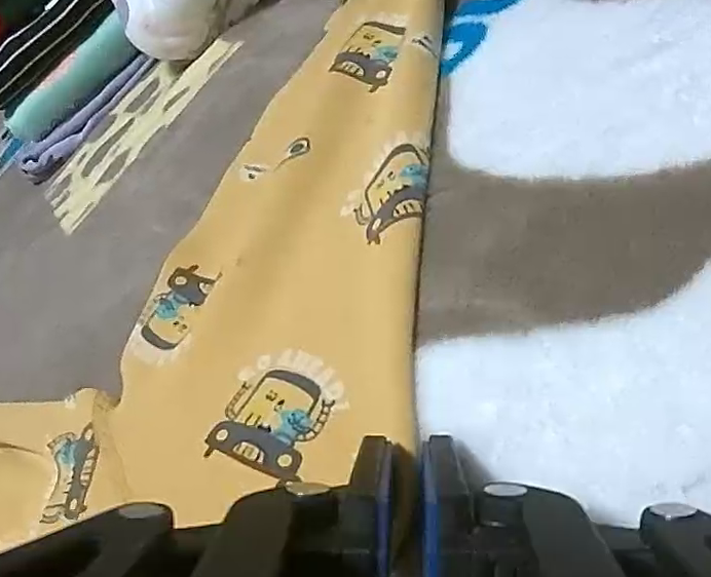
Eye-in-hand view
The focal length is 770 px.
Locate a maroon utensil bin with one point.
no maroon utensil bin in view
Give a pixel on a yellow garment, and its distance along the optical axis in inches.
(x=295, y=232), 8.5 in
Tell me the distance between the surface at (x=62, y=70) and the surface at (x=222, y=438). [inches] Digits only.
15.6
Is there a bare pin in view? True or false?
false
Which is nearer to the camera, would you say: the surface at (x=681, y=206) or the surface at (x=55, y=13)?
surface at (x=681, y=206)
